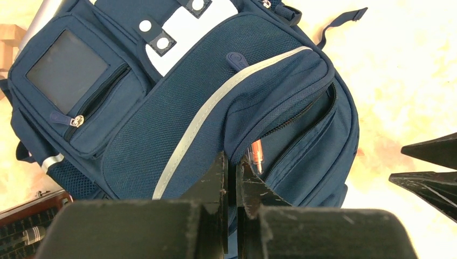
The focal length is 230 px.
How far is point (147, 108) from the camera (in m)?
0.222
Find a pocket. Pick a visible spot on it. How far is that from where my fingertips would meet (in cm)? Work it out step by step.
Where the fingertips would meet: pixel (232, 159), depth ≈ 14.9 cm
Pocket: pixel (80, 82), depth ≈ 28.4 cm
Forward = object depth - fingertip depth = 28.4 - 14.9 = 13.5 cm
Right of the fingertips ≈ -18.8 cm
Down from the fingertips ≈ -7.7 cm
Distance = √(forward² + right² + down²) = √(13.5² + (-18.8)² + (-7.7)²) = 24.4 cm
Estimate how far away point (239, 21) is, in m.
0.227
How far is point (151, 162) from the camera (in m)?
0.211
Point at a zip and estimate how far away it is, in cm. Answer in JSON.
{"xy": [91, 106], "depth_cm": 28.6}
